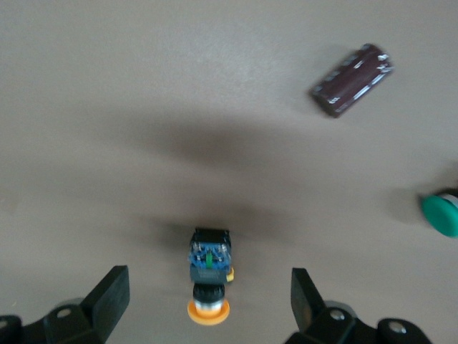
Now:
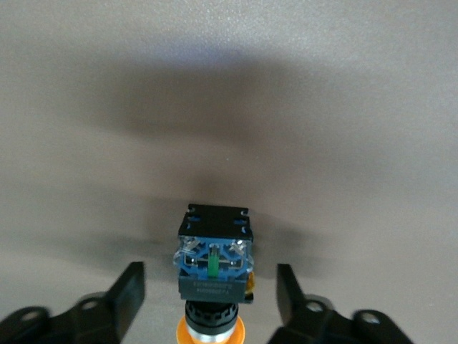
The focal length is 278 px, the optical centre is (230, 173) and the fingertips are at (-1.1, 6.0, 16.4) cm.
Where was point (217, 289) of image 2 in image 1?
[211, 275]
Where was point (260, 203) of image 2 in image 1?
[236, 227]
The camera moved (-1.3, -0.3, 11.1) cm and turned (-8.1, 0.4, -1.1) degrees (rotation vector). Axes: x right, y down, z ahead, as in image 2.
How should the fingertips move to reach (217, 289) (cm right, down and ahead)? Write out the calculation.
Match in image 1: (211, 275)
Lens distortion: small
Without the rotation = (211, 275) rotated by (8.1, -0.4, 1.1) degrees = (208, 232)
Shift in y = 232 - 289 = -57 px
Pixels from centre = 232 - 173 = 59 px
Depth = (focal length * move down - pixels from centre * move ahead) / shift = (278 * (-0.3) - 59 * 11.1) / (-57) = (-83.4 - 654.9) / (-57) = -738.3 / (-57) = 13.0 cm
Right of the camera = (x - centre x) * depth / focal length = (217 - 230) * 13.0 / 278 = -0.6 cm
Down from the camera = (y - centre y) * depth / focal length = (289 - 173) * 13.0 / 278 = 5.4 cm
From the fingertips = (right, down, depth) - fingertips = (-0.6, 5.4, 13.0) - (-1.1, 6.0, 16.4) = (0.5, -0.6, -3.4) cm
Between the fingers? maybe
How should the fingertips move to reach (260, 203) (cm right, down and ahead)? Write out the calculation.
Match in image 1: (236, 227)
Lens distortion: small
Without the rotation = (236, 227) rotated by (8.1, -0.4, 1.1) degrees = (233, 187)
Shift in x = 233 - 260 = -27 px
Pixels from centre = 233 - 230 = 3 px
Depth = (focal length * move right - pixels from centre * move ahead) / shift = (278 * (-1.3) - 3 * 11.1) / (-27) = (-361.4 - 33.3) / (-27) = -394.7 / (-27) = 14.6 cm
Right of the camera = (x - centre x) * depth / focal length = (260 - 230) * 14.6 / 278 = 1.6 cm
Down from the camera = (y - centre y) * depth / focal length = (203 - 173) * 14.6 / 278 = 1.6 cm
From the fingertips = (right, down, depth) - fingertips = (1.6, 1.6, 14.6) - (-1.1, 6.0, 16.4) = (2.7, -4.4, -1.8) cm
Between the fingers? no
